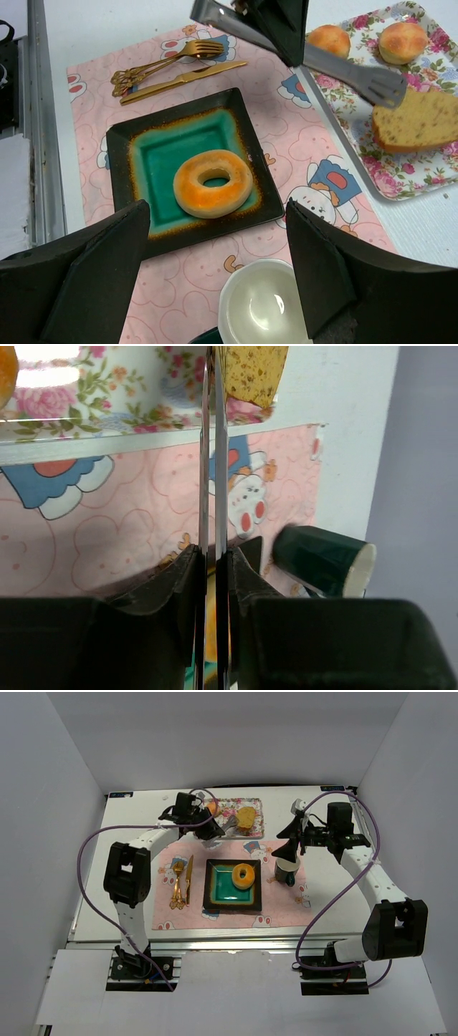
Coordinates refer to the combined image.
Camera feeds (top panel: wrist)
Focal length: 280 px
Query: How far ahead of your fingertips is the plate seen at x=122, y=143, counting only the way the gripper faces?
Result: 8.3 inches
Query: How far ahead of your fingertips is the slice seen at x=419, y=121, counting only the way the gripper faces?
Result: 7.4 inches
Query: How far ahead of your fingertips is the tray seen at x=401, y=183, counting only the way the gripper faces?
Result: 5.4 inches
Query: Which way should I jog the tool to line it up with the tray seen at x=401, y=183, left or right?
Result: right
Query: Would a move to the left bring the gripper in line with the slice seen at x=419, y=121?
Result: no
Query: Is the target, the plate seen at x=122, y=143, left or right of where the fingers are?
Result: left
